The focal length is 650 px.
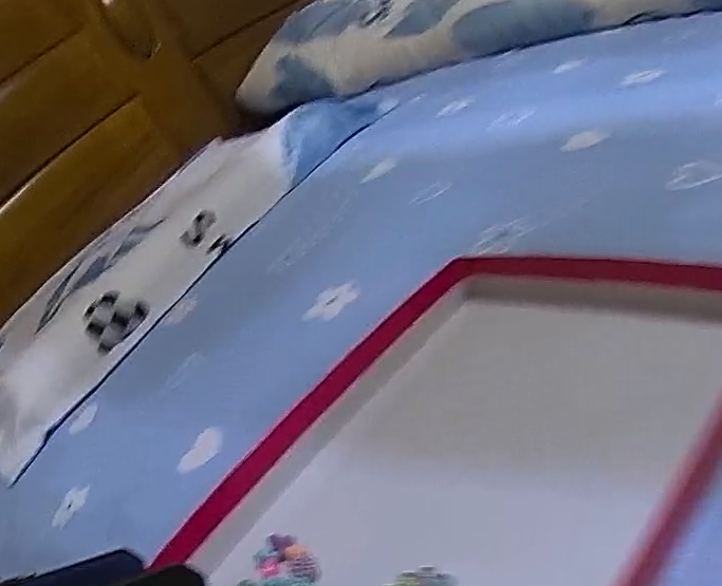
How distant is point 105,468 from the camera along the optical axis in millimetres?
478

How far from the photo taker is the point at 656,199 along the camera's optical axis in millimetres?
396

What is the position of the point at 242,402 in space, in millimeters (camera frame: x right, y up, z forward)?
(-83, -71, 442)

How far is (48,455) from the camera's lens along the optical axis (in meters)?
0.572

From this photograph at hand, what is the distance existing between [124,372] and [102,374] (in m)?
0.045

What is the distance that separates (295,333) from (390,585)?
269 millimetres

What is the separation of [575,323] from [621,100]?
1.126 feet

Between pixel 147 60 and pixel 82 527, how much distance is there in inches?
38.12

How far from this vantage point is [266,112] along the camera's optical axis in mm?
1243

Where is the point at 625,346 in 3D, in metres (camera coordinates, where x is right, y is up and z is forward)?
(0.126, -0.024, 0.294)

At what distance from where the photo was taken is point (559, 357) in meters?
0.312

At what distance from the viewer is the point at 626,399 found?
26.3 centimetres

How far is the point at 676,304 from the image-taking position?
0.961ft

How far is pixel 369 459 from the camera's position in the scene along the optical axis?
0.318 meters

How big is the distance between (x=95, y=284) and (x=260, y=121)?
0.632 m

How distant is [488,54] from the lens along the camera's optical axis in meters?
0.963

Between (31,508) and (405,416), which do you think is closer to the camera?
(405,416)

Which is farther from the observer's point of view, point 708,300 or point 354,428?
point 354,428

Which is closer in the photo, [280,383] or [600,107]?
[280,383]

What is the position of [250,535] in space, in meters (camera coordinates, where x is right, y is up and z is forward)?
(-0.061, -0.119, 0.315)

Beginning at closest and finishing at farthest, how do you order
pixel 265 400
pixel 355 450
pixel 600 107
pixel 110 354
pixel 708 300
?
pixel 708 300 < pixel 355 450 < pixel 265 400 < pixel 600 107 < pixel 110 354

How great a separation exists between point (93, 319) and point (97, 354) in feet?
0.141

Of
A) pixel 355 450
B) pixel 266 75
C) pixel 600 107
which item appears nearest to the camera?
pixel 355 450
